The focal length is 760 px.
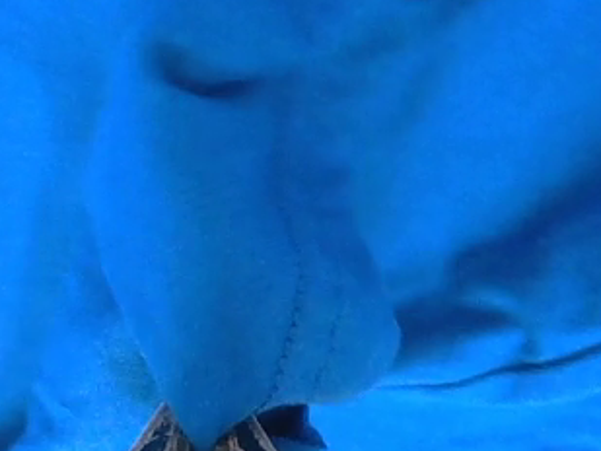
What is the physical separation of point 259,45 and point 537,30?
0.046 m

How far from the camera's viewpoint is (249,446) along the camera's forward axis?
0.353 ft

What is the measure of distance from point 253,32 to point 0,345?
0.340 ft

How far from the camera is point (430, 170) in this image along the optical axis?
0.148m

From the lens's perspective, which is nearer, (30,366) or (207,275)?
(207,275)

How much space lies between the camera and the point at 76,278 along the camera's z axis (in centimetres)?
17.0

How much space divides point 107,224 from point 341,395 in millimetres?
58

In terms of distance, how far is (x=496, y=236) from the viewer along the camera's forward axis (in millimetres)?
152

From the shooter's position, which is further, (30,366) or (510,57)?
(30,366)

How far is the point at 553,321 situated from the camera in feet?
0.494

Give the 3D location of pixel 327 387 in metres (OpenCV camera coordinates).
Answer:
(0.005, 0.032, 0.150)

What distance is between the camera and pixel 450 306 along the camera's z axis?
0.157 m

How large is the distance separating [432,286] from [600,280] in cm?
3.1

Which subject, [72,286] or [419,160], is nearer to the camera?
[419,160]

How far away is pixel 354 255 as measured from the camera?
5.99 inches

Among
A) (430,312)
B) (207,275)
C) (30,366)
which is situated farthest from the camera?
(30,366)

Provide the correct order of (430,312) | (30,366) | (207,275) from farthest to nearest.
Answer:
(30,366)
(430,312)
(207,275)

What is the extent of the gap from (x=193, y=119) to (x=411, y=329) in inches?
2.46

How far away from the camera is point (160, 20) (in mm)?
135

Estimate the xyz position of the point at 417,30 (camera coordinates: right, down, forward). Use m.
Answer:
(0.019, -0.033, 0.136)

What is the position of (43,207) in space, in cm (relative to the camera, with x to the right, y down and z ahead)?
(-5.6, -0.4, 16.2)

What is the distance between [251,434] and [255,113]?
0.195 ft

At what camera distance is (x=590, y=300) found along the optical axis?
148mm
